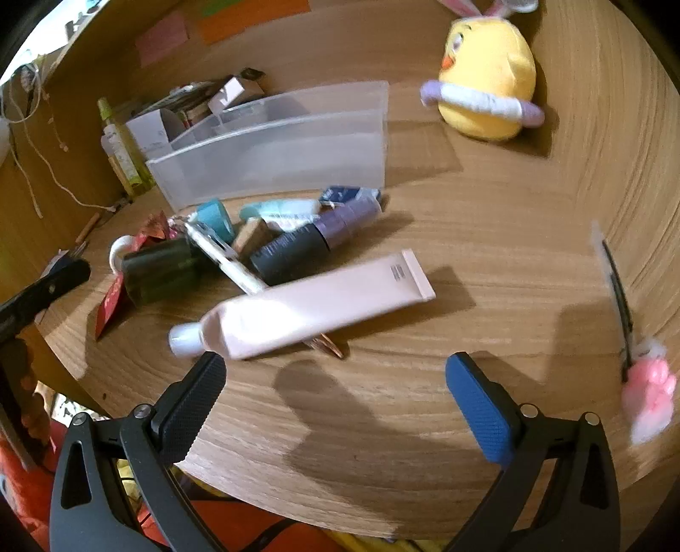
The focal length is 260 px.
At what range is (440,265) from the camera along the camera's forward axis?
0.510ft

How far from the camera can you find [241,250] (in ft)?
0.54

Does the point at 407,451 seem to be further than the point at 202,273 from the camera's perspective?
No

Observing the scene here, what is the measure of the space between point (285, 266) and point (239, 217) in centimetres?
10.2

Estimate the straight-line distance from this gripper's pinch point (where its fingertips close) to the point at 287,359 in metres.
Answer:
0.03

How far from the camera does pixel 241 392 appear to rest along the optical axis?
125 mm

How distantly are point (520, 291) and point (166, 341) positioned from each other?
23.7 centimetres

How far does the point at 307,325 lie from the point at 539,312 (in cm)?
13.4

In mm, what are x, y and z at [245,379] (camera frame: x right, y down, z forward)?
(-49, 53, 129)

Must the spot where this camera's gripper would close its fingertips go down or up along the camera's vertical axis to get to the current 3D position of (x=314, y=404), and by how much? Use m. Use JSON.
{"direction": "down", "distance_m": 0.022}

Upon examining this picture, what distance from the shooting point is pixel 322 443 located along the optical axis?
103 mm

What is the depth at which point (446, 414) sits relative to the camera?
0.10m

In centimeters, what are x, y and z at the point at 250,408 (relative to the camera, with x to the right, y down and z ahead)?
(-4.4, 6.5, 11.8)

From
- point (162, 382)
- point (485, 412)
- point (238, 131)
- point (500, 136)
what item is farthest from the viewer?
point (500, 136)

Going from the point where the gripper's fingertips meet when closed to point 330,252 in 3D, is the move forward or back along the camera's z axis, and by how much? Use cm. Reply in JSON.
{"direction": "forward", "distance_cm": 5.0}

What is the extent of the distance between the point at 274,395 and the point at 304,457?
0.04m

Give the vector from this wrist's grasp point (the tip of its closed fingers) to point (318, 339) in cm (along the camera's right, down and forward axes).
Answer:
(-1.0, -0.7, 0.1)

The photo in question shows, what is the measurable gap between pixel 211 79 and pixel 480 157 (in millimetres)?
487

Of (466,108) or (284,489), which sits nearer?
(284,489)

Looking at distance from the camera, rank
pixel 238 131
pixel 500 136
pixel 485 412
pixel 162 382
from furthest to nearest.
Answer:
pixel 500 136 > pixel 238 131 > pixel 162 382 > pixel 485 412

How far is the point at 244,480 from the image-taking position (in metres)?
0.09

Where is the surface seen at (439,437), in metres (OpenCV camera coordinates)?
(0.046, 0.069, 0.095)

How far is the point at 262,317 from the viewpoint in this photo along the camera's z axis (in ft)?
0.42

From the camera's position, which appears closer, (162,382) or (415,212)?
(162,382)

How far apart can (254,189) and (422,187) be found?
0.531 feet

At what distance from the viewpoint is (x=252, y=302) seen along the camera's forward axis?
0.13 m

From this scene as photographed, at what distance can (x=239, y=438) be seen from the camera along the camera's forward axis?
0.11 m
